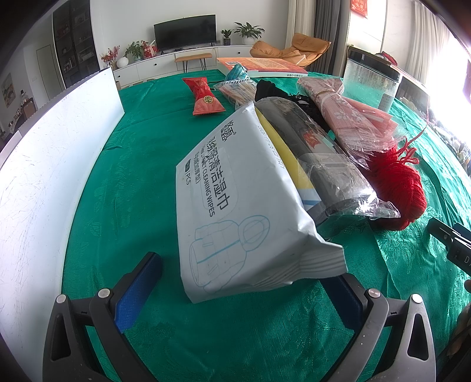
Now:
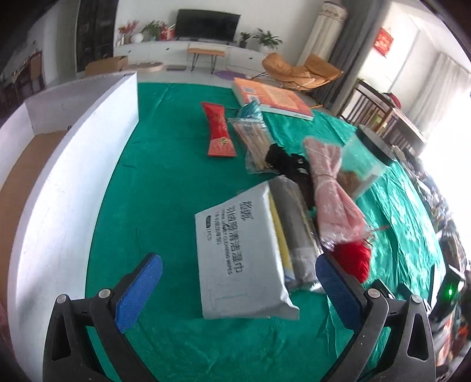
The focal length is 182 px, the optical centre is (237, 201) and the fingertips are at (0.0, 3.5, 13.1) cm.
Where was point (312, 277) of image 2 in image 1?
[353, 193]
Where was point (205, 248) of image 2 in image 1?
[184, 196]
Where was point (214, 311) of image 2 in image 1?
[197, 284]
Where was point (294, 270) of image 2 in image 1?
[315, 186]
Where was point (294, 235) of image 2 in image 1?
[301, 140]
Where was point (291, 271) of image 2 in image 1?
[311, 190]
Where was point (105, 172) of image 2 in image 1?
[87, 157]
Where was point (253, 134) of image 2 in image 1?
[240, 88]
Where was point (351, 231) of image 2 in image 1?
[382, 136]
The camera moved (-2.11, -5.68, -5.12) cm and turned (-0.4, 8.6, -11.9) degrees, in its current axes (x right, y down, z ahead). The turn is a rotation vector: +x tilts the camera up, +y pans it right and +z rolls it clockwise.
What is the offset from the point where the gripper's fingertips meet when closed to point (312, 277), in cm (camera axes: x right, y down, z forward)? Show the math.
In image 1: (353, 193)
Lens distortion: too large to triangulate
Estimated depth ≈ 13.1 cm
Right of the camera ≈ 6.2 cm
Down from the camera ≈ 6.3 cm
Offset = (right, down, depth) − fingertips = (6.2, 6.3, 13.1) − (0.0, 3.5, 13.1) = (6.2, 2.8, 0.0) cm
Between the fingers? no
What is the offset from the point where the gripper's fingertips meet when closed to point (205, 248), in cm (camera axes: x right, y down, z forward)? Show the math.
In image 1: (184, 196)
Lens distortion: small
With the camera's turn undone = (184, 196) rotated by (0.4, -8.6, 11.9) degrees = (155, 180)
Shift in y = 180 − 248 = -68 px
Pixels from centre = 180 − 201 = -21 px
Depth = (focal length × move down − pixels from centre × move ahead) ÷ shift = (182 × (-5.68) − (-21) × (-5.12)) ÷ (-68) = (-1033.76 − 107.52) ÷ (-68) = -1141.28 ÷ (-68) = 16.8 cm
Right of the camera ≈ -3.0 cm
Down from the camera ≈ 4.5 cm
Offset = (right, down, depth) − fingertips = (-3.0, 4.5, 16.8) − (0.0, 3.5, 13.1) = (-3.0, 1.0, 3.7) cm
Between the fingers? no
